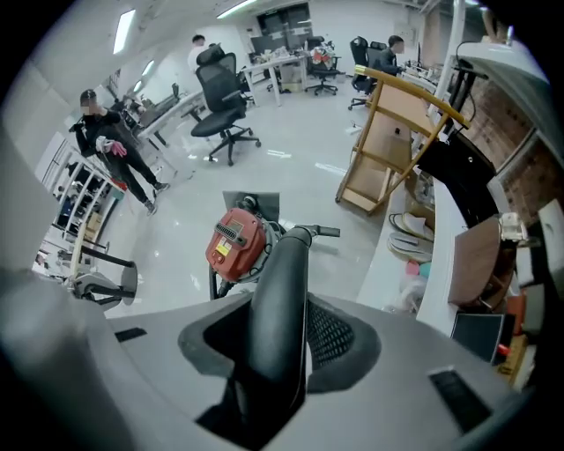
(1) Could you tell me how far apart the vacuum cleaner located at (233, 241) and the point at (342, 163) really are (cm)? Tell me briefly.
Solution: 116 cm
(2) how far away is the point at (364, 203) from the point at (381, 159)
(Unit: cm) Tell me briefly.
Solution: Around 35 cm.
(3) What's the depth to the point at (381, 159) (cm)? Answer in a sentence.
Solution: It's roughly 48 cm from the lens.
